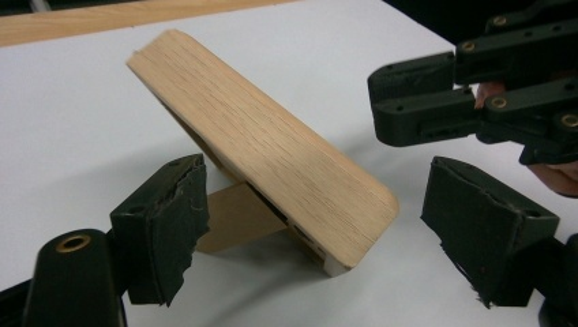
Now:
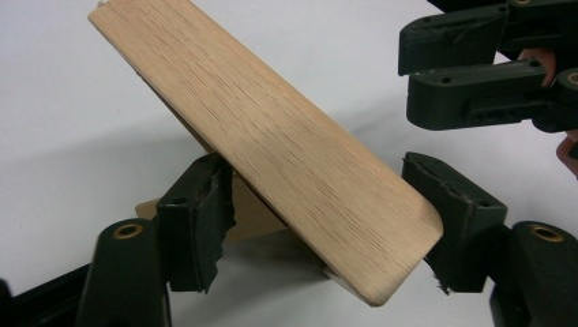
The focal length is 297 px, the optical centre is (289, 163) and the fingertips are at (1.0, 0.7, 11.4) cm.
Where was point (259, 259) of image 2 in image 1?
[266, 260]
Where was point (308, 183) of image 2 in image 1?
[296, 180]
